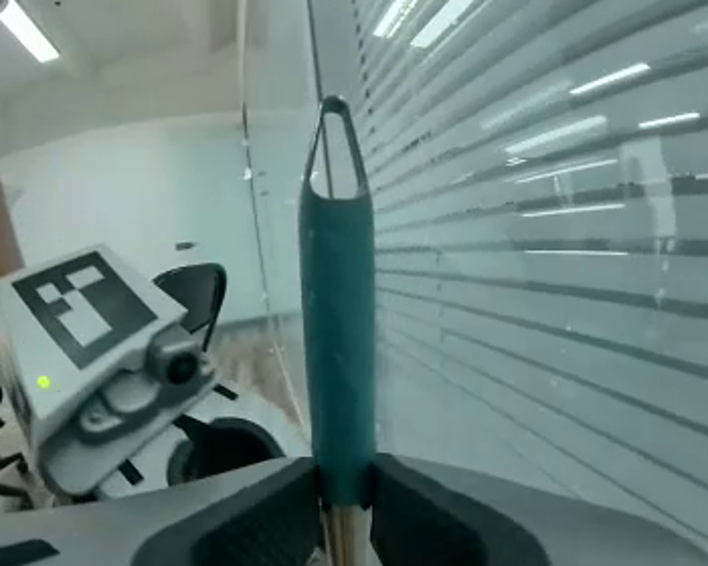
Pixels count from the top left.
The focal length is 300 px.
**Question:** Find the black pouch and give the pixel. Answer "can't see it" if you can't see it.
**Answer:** can't see it

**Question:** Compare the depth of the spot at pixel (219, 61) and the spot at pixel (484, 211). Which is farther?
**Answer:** The spot at pixel (219, 61).

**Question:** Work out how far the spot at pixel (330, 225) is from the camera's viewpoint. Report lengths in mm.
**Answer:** About 93 mm.

